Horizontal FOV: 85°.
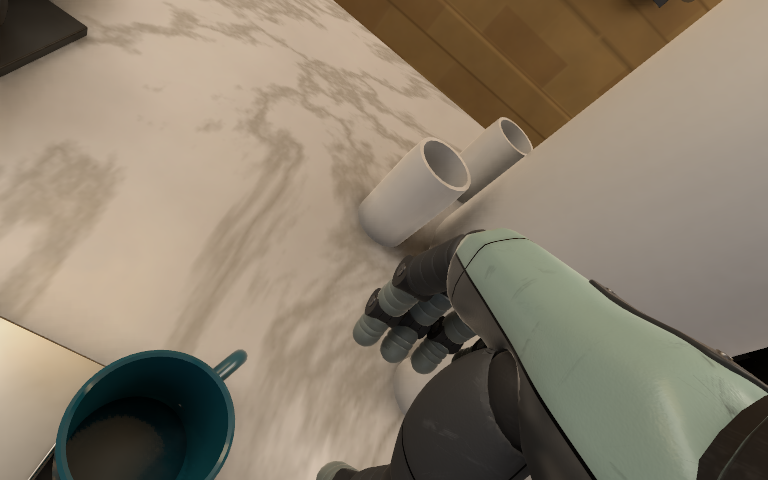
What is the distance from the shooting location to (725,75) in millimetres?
314

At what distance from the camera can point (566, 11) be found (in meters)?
1.360

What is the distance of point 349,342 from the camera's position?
44.3 centimetres

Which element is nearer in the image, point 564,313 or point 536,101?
point 564,313

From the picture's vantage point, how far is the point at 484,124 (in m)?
1.690

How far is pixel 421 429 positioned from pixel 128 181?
39.4 centimetres

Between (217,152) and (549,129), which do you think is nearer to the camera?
(217,152)

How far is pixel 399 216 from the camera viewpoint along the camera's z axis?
1.644 ft

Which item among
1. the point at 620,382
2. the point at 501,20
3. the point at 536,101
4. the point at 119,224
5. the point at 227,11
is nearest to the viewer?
the point at 620,382

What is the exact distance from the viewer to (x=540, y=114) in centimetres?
161.0

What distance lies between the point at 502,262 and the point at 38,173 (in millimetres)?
400

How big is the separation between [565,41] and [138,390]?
157.1 centimetres

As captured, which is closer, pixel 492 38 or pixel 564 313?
pixel 564 313

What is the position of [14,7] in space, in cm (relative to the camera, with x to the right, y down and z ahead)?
(-35.0, -22.1, 40.1)

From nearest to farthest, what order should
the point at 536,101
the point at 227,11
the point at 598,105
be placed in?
the point at 598,105 → the point at 227,11 → the point at 536,101

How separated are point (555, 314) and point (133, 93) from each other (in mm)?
491

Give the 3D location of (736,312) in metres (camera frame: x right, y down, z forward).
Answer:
(0.283, 0.058, 0.340)

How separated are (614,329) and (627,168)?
0.331 metres

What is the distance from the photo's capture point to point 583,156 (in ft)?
1.308

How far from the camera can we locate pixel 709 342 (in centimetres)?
37.1

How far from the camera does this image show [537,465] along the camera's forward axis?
78 mm

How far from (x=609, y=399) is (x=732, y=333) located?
38.9 centimetres

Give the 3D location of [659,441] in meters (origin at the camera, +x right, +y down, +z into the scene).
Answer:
(0.041, 0.030, 0.063)
